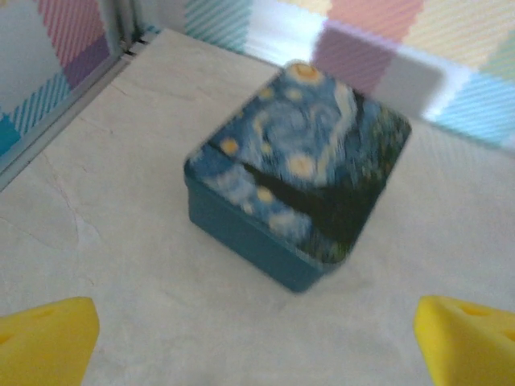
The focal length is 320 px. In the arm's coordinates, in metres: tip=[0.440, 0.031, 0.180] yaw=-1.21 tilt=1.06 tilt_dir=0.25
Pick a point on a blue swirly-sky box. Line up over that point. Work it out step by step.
Blue swirly-sky box: pixel (298, 173)
Where the gripper would land: (213, 368)
Gap right in the image ≈ 0.048 m
Gap up in the image ≈ 0.119 m
Image right, in the arm's axes = (cos(yaw), sin(yaw)) = (cos(-1.21), sin(-1.21)) = (0.353, -0.936)
Image up, in the arm's axes = (-sin(yaw), cos(yaw)) = (0.936, 0.353)
Move = gap right * image right + gap up * image up = 0.048 * (0.353, -0.936) + 0.119 * (0.936, 0.353) = (0.128, -0.003) m
New position = tip + move = (0.440, 0.031) + (0.128, -0.003) = (0.568, 0.028) m
Distance to move = sqrt(0.128^2 + (-0.003)^2) = 0.128 m
Lined up already (within 0.02 m)? 0.128 >= 0.02, so no
